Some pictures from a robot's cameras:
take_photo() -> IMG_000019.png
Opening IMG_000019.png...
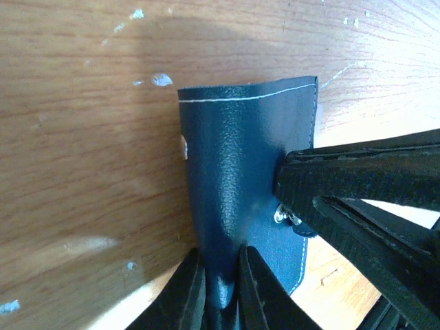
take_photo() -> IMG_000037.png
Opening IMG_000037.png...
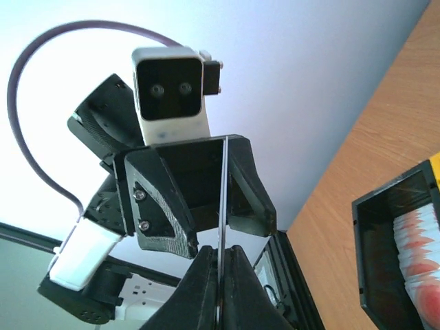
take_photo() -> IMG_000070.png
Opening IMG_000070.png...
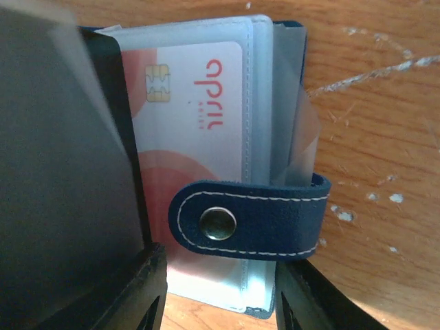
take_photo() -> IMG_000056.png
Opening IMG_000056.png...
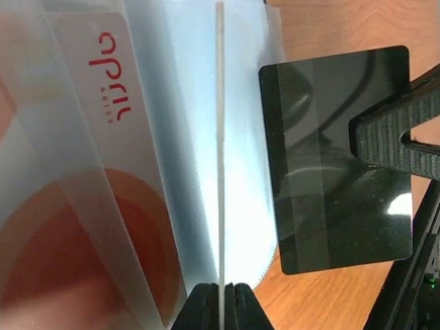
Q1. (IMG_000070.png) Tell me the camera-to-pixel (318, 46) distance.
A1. Its depth is about 7.5 cm.

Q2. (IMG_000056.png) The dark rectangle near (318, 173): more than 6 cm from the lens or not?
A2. Yes

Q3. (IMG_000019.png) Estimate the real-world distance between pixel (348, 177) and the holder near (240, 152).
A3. About 3.4 cm apart.

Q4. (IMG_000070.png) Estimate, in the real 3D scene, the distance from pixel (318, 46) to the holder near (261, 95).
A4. roughly 2.2 cm

